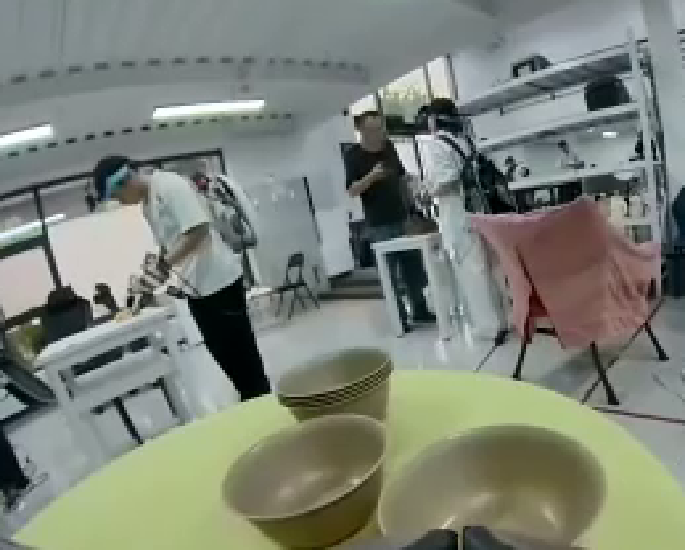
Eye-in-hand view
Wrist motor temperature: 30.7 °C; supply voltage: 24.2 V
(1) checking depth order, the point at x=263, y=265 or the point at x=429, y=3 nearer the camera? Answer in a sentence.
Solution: Between the point at x=263, y=265 and the point at x=429, y=3, the one more in the foreground is the point at x=429, y=3.
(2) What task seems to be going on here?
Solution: The robot seems to be stacking or unstacking bowls on a table.
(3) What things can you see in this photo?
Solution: There are bowls on a yellow-green round table, people at white tables, a chair with pink fabric, a folding chair, backpacks and shelves.
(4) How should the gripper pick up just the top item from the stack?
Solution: Grip its rim gently and lift it straight up so that the ones nested beneath stay put.
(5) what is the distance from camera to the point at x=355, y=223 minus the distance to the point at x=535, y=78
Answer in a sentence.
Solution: Behind the point at x=535, y=78, at a greater camera distance, sits the point at x=355, y=223, by 3.53 meters.
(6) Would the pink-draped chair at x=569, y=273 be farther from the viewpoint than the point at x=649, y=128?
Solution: No
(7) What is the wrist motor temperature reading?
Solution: 30.7 °C
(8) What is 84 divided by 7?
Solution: 12
